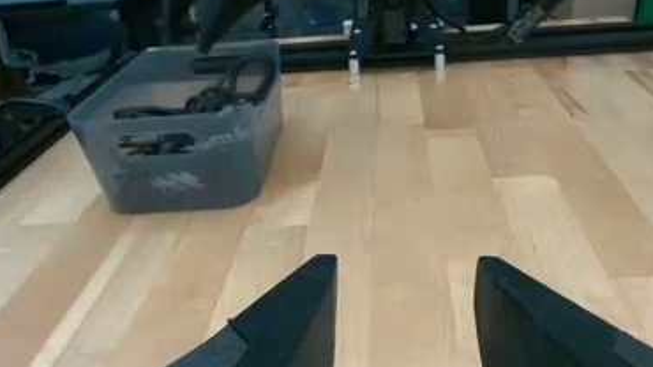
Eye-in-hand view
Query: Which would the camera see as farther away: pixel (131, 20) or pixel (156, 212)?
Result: Pixel (131, 20)
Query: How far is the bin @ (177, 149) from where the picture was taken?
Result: ~45 centimetres
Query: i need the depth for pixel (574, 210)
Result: ~41 centimetres
